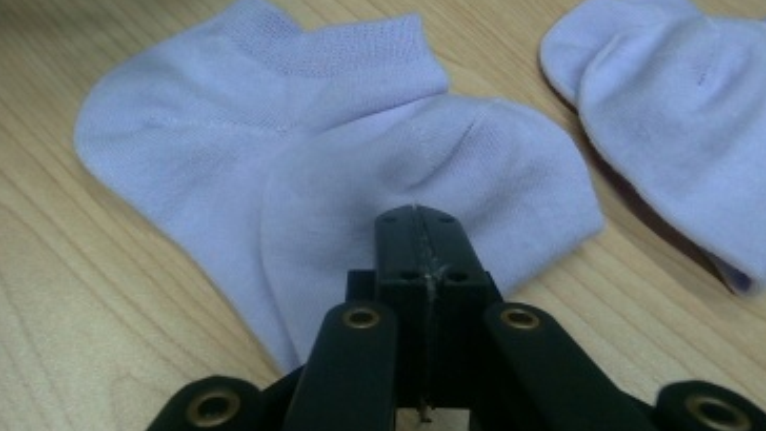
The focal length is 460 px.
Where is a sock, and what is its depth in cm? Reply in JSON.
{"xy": [474, 158], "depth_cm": 10.4}
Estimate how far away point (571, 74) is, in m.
0.14
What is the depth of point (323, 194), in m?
0.10
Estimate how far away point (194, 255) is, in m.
0.11
